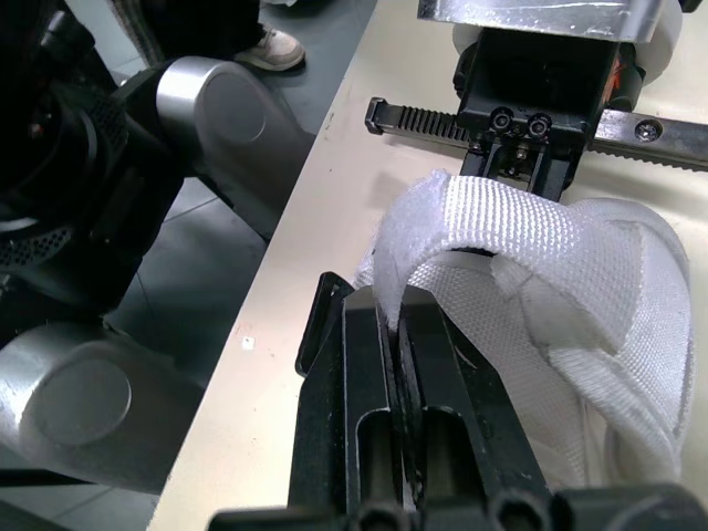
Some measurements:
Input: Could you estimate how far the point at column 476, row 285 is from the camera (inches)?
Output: 4.6
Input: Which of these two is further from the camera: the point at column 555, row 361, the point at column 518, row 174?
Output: point at column 518, row 174
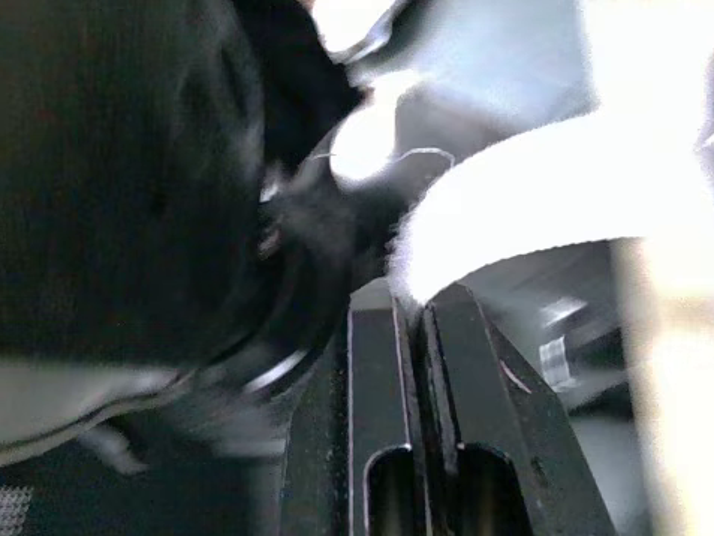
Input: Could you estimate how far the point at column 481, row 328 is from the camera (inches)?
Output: 3.0
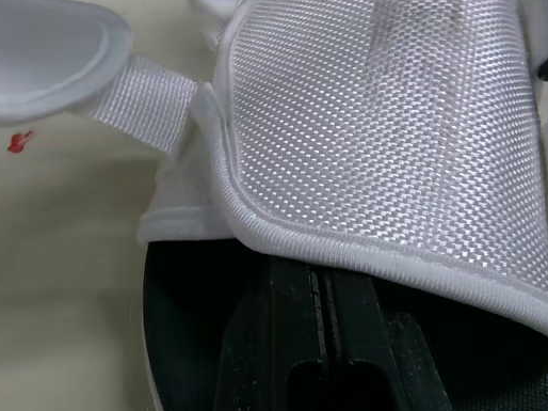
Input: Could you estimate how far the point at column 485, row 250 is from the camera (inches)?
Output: 2.9
